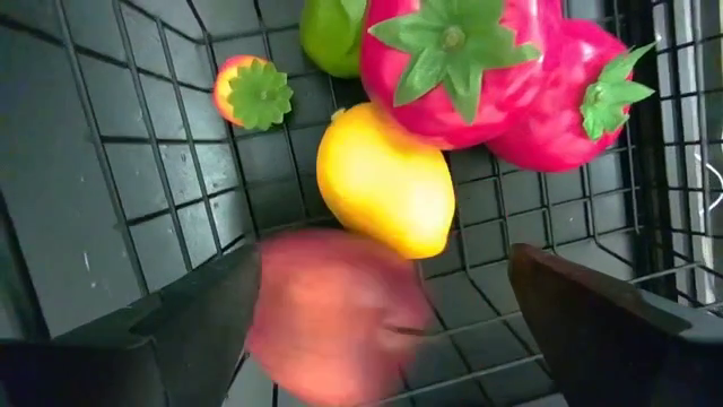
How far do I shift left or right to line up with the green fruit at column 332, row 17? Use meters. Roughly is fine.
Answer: left by 0.02 meters
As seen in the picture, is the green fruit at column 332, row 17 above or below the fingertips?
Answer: above
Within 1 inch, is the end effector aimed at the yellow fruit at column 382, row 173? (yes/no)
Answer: yes
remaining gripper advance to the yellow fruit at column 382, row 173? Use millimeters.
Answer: 53 millimeters
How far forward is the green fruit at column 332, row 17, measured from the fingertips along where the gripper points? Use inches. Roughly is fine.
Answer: 3 inches
